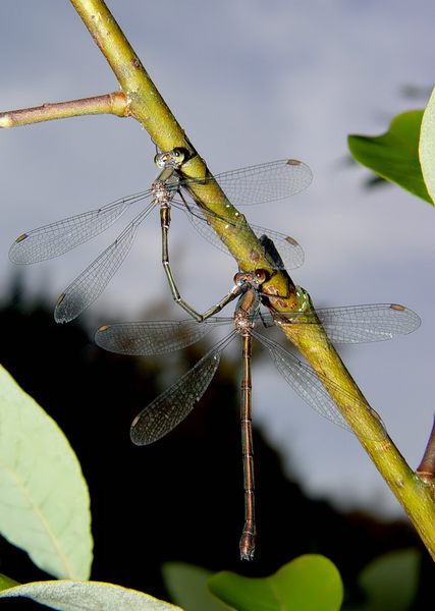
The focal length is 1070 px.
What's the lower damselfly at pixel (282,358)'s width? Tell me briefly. The width of the lower damselfly at pixel (282,358) is 2.0 inches.
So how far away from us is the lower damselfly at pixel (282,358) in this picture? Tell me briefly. The lower damselfly at pixel (282,358) sits 7.2 inches from the camera.
